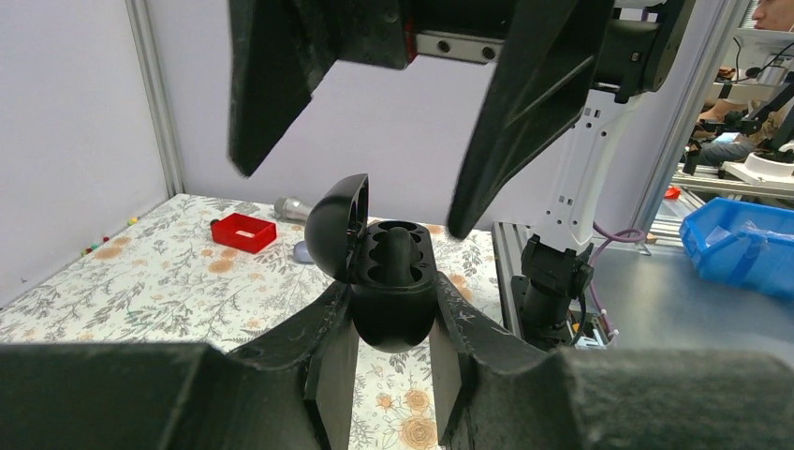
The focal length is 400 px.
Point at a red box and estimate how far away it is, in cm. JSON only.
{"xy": [241, 232], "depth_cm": 77.8}
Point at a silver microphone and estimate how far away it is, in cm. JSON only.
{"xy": [293, 210], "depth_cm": 81.5}
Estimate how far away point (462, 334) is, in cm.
8.7
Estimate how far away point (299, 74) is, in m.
0.17
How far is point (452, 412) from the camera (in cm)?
8.1
